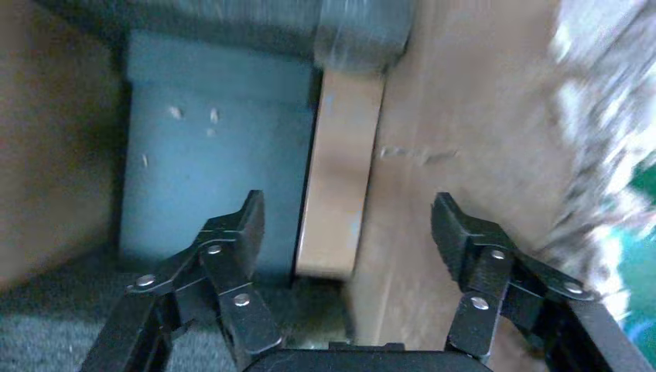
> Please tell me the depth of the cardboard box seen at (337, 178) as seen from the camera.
It's 288mm away.
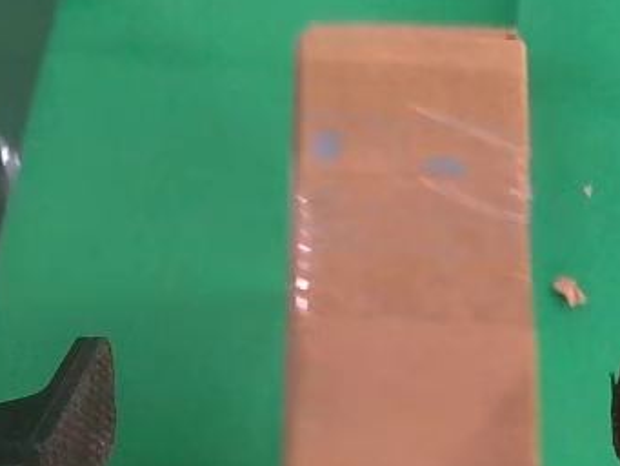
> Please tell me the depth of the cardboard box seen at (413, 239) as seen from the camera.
It's 212mm away.
